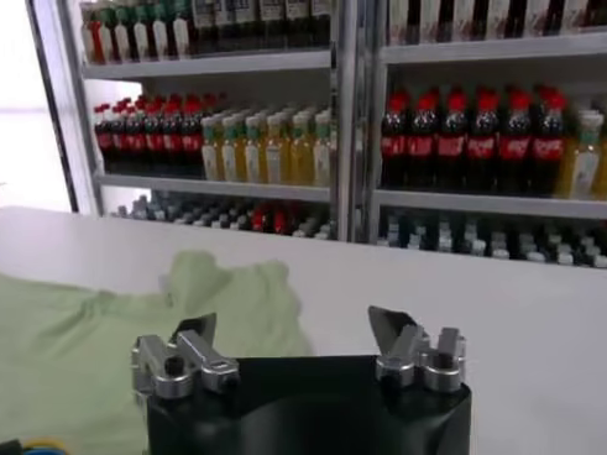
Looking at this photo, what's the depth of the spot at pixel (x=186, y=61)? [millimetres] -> 1159
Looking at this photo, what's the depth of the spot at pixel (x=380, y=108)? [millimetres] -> 1094
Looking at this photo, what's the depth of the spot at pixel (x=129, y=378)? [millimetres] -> 351
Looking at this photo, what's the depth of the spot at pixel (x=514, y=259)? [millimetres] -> 1094
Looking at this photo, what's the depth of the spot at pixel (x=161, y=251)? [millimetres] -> 603
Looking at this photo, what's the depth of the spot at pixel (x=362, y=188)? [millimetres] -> 1061
